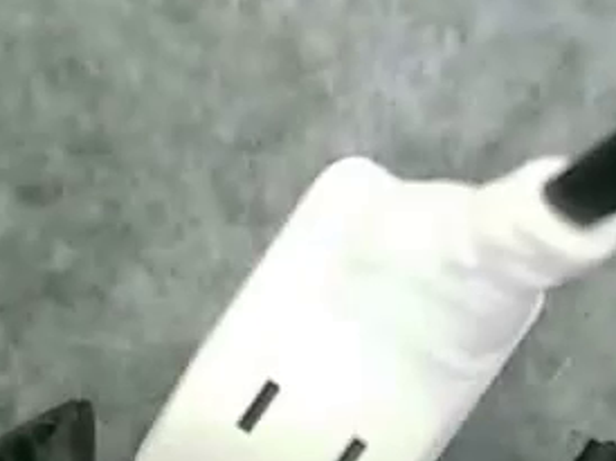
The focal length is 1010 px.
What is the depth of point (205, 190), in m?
0.136
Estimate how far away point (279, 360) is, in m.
0.118
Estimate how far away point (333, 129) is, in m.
0.135
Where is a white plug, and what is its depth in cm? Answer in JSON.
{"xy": [390, 300], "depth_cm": 10.9}
